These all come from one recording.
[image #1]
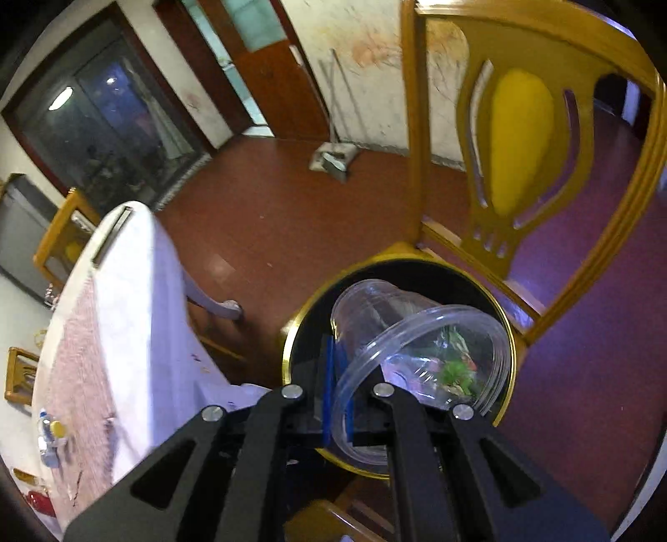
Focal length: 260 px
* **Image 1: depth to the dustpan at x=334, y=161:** 142 cm.
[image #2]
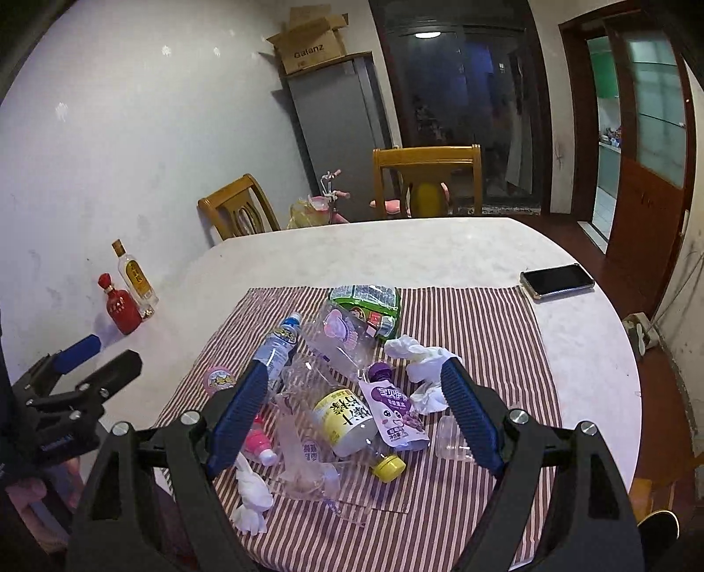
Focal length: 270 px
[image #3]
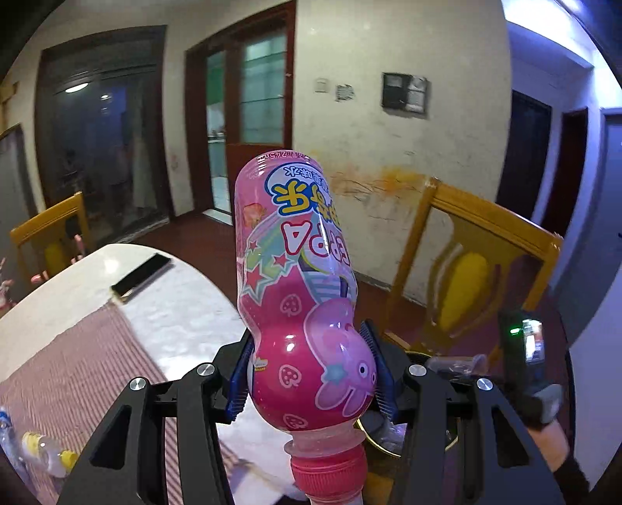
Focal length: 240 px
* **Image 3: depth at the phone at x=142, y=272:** 45 cm.
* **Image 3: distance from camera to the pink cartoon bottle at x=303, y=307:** 8 cm.
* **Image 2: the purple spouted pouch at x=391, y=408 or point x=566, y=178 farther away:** Point x=566, y=178.
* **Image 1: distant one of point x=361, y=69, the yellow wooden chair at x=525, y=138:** Point x=361, y=69.
